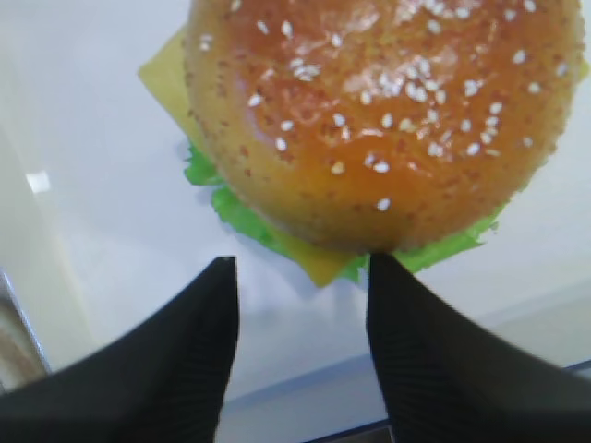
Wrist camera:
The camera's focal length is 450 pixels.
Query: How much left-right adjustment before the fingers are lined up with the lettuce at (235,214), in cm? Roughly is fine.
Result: left 2 cm
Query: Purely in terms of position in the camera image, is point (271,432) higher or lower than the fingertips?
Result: lower
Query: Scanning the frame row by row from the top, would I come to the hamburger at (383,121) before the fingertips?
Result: yes
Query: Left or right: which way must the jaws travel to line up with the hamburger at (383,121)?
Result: right
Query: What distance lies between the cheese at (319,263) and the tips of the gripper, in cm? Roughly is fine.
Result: ~3 cm
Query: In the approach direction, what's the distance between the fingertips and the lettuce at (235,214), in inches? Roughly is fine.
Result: ~2 in
